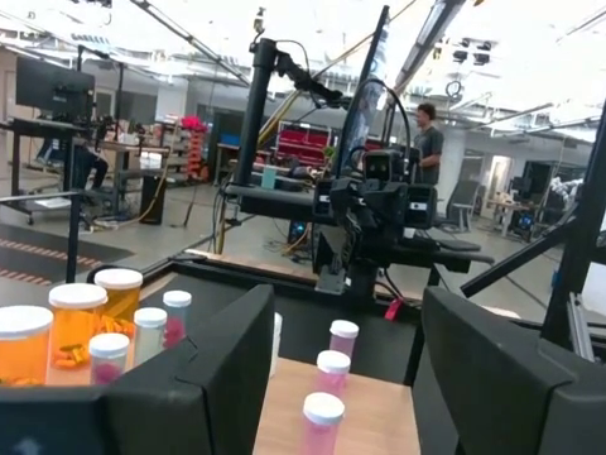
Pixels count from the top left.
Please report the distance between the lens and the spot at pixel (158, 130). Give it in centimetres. 425.3 centimetres.
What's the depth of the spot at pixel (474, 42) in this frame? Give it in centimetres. 423.7 centimetres.
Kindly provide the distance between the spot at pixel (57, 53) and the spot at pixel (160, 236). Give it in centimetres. 288.6 centimetres.
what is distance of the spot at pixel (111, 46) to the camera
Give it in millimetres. 4425 millimetres.
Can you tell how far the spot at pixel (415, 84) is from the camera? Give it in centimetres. 441.4 centimetres.
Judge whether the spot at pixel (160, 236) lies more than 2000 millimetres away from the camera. Yep.
